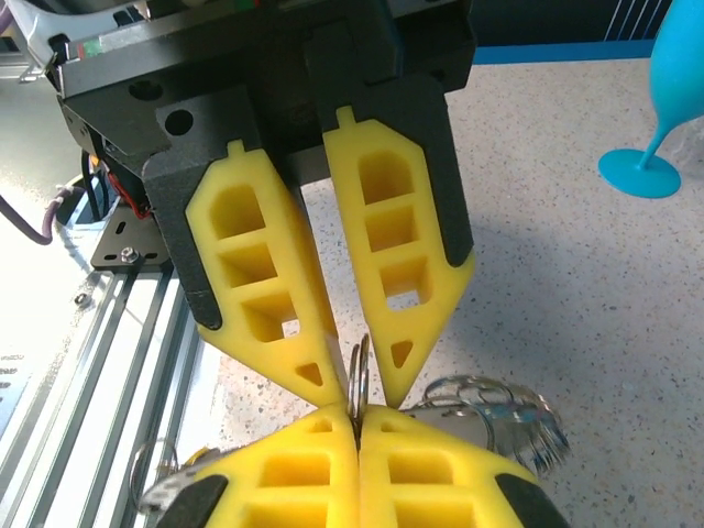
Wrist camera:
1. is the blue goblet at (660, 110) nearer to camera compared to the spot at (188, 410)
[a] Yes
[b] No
b
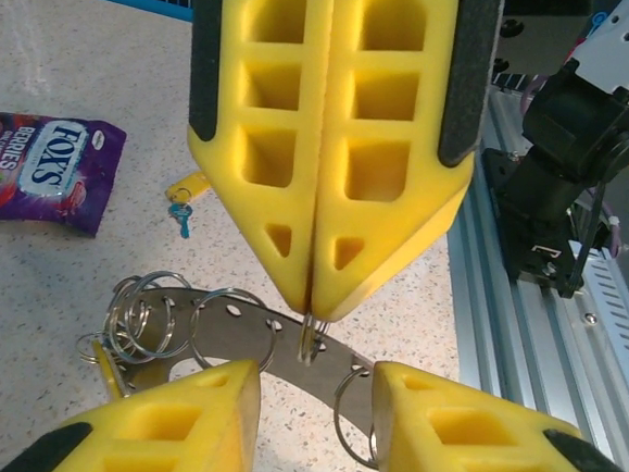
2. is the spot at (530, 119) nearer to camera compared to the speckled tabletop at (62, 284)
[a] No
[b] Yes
a
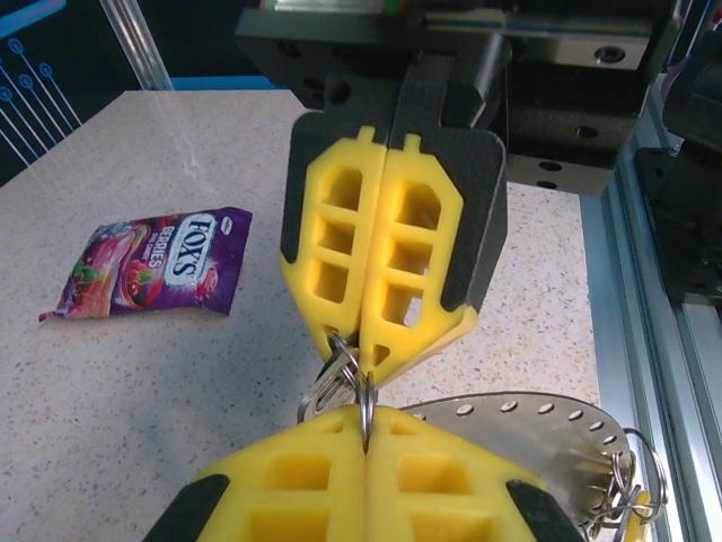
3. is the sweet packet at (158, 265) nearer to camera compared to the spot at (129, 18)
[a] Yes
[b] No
a
